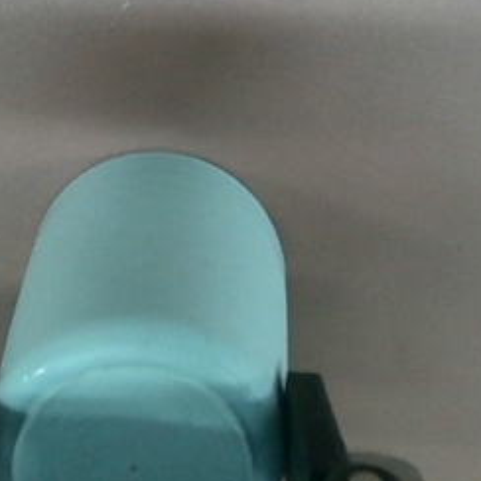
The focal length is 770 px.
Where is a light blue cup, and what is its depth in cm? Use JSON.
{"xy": [135, 454], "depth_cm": 13.7}
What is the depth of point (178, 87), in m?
0.207
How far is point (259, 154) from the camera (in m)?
0.211
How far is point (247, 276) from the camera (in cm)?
16.7
